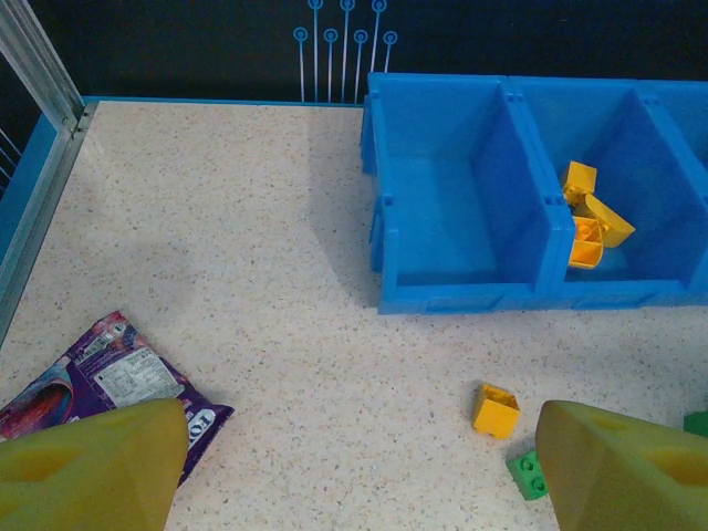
> If this photo were mirrored horizontally, would the yellow lego at (496,409) appear to the right or left of the purple packet at (100,376)?
(1) left (2) right
1
> If the green lego at (528,474) is to end up where the purple packet at (100,376) is now, must it go left or right in the camera view?
(1) right (2) left
2
